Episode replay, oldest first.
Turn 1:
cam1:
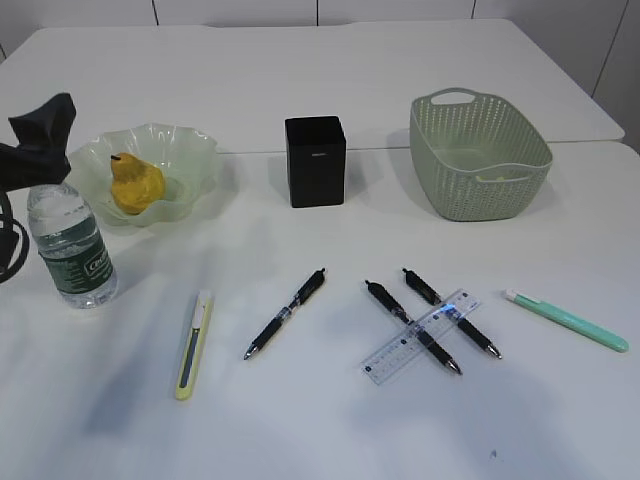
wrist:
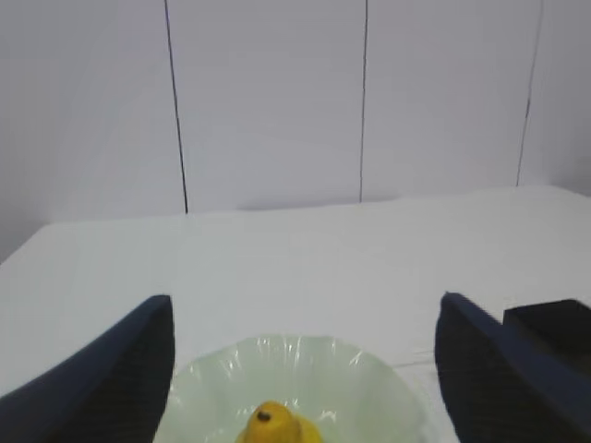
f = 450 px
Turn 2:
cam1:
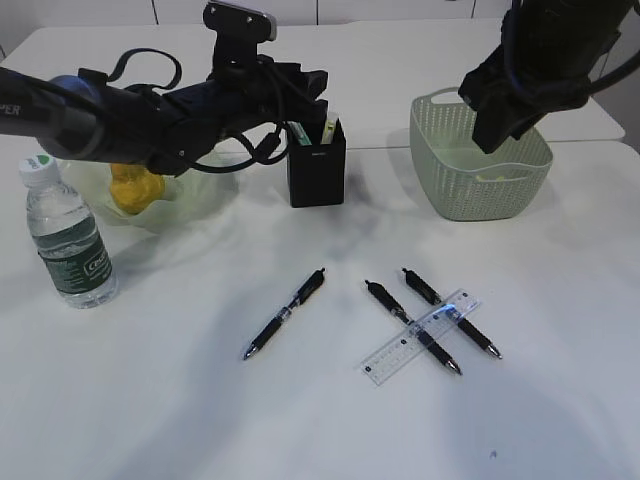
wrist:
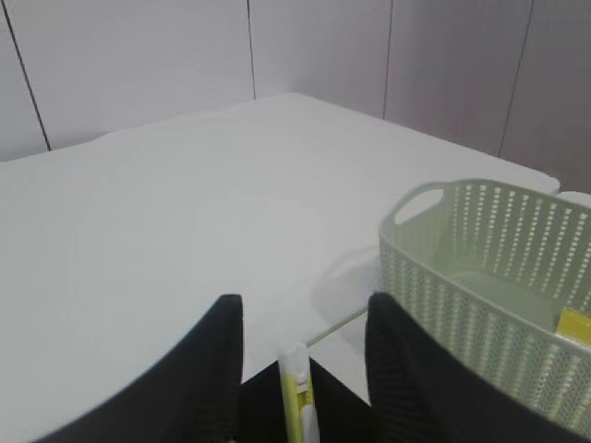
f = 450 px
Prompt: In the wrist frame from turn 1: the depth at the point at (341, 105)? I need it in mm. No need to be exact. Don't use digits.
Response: nine hundred eighty-eight millimetres

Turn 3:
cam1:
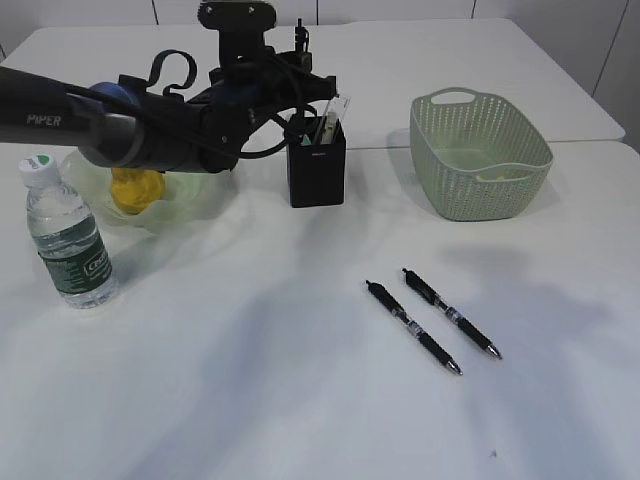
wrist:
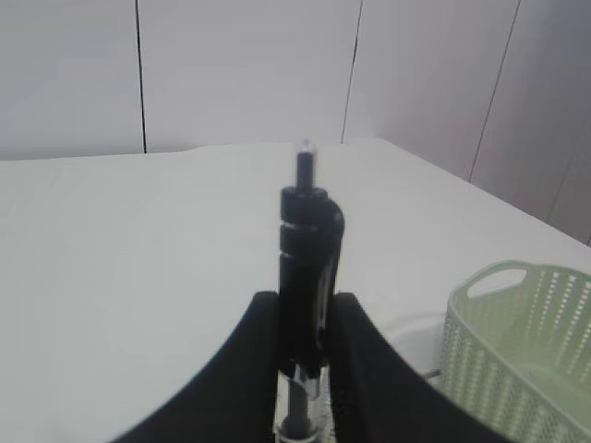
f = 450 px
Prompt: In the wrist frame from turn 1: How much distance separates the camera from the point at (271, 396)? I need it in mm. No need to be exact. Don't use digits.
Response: four hundred thirty-two millimetres

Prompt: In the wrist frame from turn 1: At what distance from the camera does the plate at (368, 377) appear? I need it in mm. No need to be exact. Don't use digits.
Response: four hundred nine millimetres

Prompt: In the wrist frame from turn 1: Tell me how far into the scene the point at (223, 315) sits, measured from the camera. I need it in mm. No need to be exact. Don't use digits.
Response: six hundred six millimetres

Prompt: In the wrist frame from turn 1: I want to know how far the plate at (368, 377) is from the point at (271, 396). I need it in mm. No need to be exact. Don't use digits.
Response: ninety-five millimetres

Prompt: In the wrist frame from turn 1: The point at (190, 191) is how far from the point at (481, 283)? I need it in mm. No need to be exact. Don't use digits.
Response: six hundred nine millimetres

